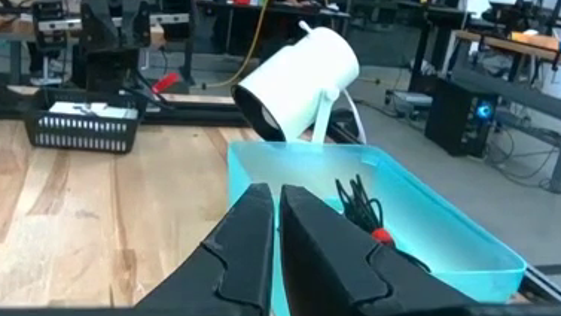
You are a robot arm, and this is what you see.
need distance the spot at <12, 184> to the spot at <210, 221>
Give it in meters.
0.217

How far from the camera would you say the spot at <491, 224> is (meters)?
2.564

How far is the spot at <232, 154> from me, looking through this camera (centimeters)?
51.8

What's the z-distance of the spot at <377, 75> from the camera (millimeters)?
4817

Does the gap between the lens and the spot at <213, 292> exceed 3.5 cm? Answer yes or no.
Yes.

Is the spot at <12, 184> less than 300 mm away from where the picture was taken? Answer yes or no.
No.

